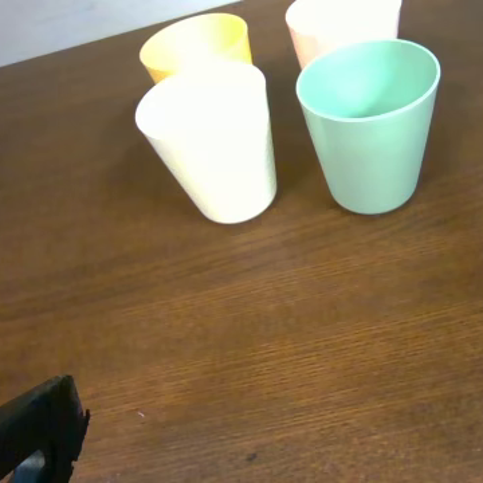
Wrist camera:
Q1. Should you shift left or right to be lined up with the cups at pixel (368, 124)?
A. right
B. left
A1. A.

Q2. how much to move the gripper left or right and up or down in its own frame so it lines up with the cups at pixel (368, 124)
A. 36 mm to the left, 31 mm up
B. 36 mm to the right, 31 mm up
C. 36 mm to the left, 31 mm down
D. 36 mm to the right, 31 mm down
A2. B.

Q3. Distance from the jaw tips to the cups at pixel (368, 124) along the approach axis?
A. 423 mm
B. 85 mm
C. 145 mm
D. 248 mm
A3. C.

